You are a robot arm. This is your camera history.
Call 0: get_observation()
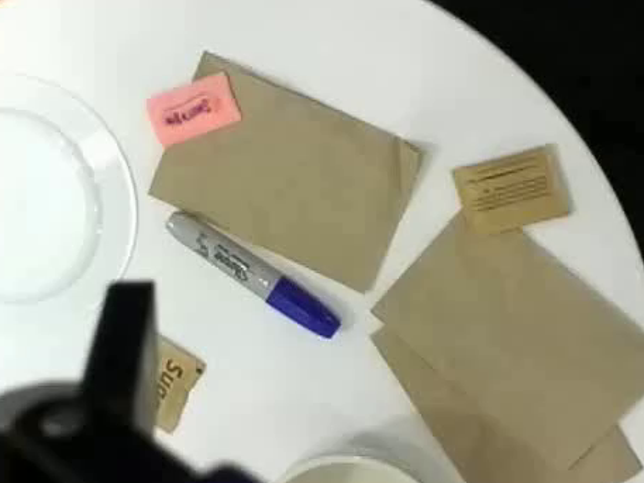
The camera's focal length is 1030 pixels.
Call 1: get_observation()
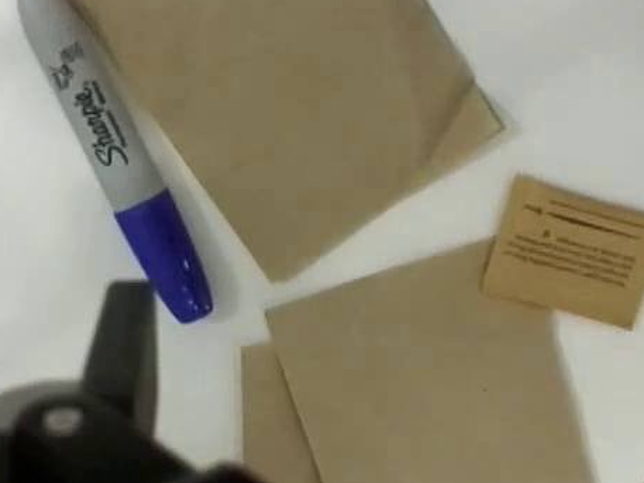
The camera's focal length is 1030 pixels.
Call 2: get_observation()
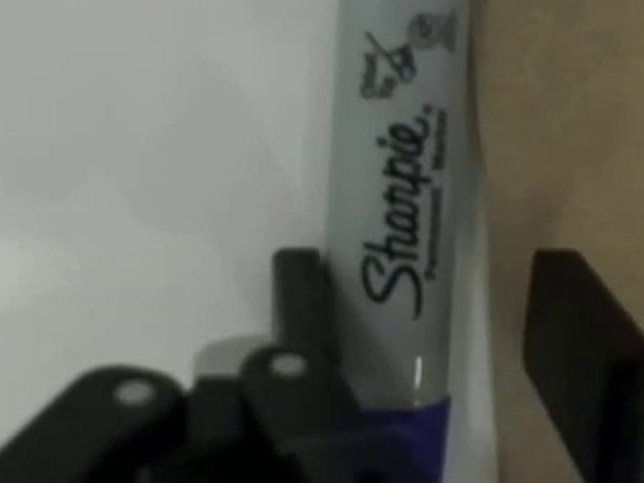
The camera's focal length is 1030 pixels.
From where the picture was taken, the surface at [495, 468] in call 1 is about 18 inches away.
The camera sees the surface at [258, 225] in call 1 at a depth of 16 inches.
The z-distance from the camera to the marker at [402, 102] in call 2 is 6 inches.
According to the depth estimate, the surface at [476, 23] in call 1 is 15 inches from the camera.
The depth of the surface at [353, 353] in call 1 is 17 inches.
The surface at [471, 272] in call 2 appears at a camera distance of 7 inches.
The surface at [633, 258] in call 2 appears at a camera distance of 7 inches.
